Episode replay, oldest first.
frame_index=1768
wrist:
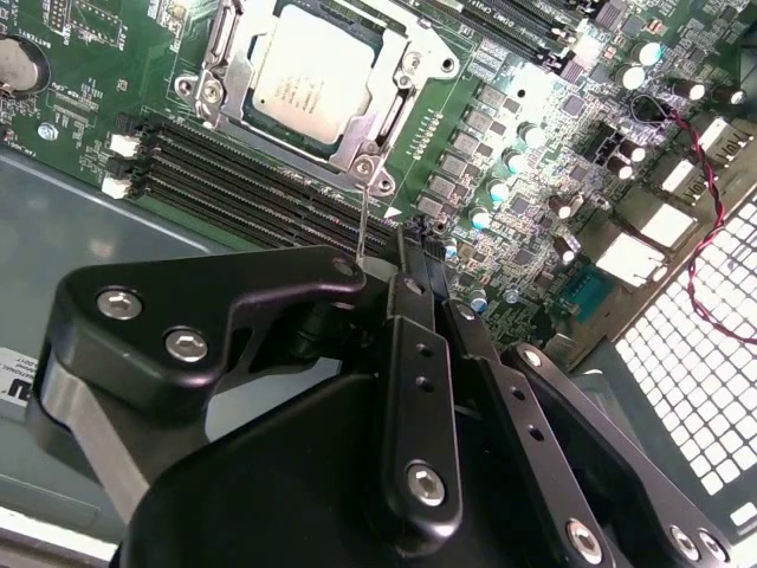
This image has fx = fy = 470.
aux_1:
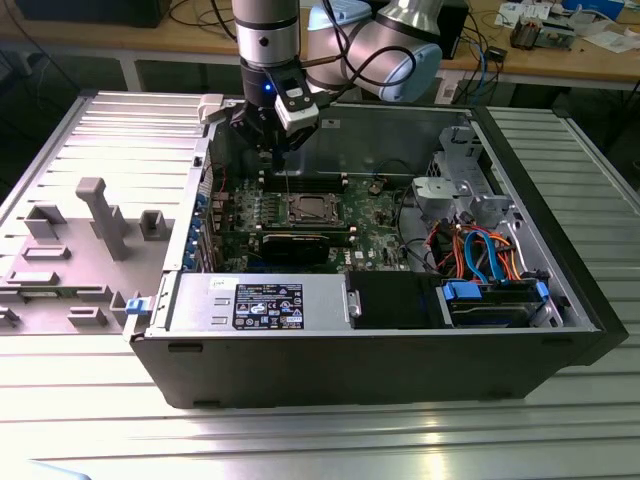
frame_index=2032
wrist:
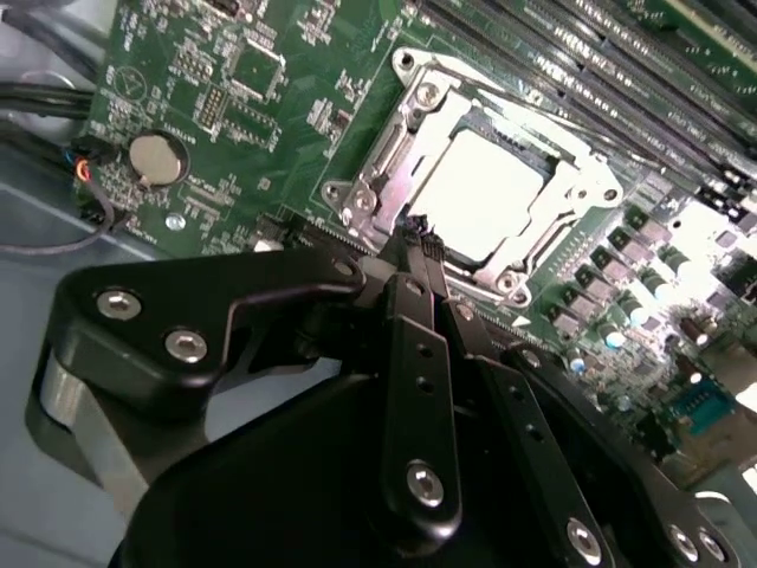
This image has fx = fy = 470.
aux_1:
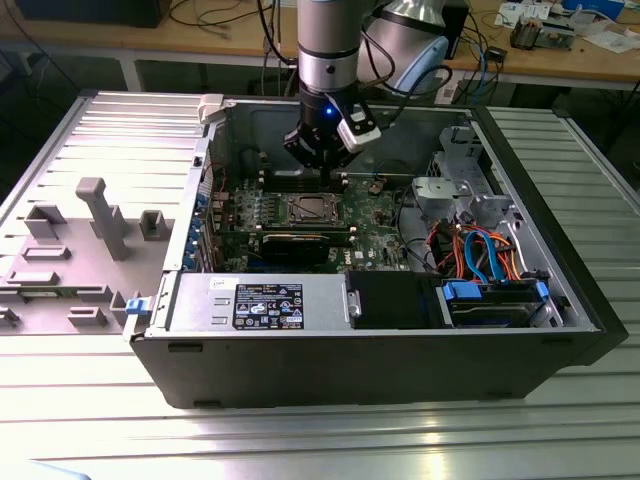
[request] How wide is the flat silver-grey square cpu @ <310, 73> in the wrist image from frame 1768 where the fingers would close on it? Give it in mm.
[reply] 42
